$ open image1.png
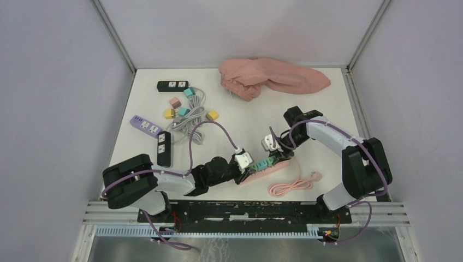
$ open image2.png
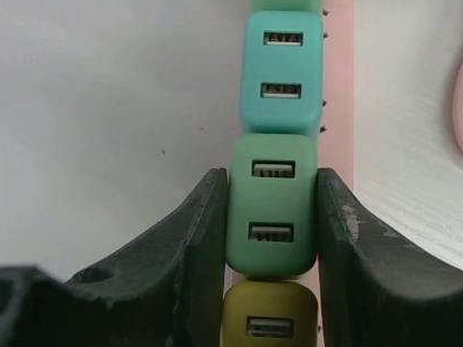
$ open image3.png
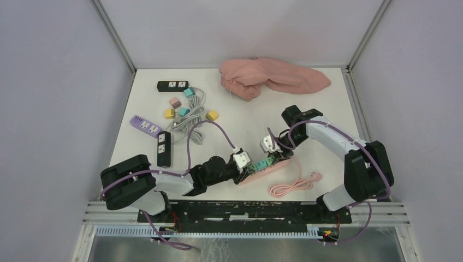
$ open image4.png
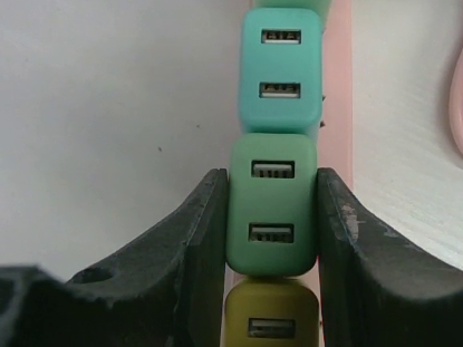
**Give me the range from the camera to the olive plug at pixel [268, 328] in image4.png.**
Measured from the camera, the olive plug at pixel [268, 328] in image4.png is 123mm away.

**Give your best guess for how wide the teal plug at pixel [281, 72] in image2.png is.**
The teal plug at pixel [281, 72] in image2.png measures 24mm across.

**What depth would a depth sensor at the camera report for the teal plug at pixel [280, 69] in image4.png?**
Along the camera's viewing axis, the teal plug at pixel [280, 69] in image4.png is 147mm out.

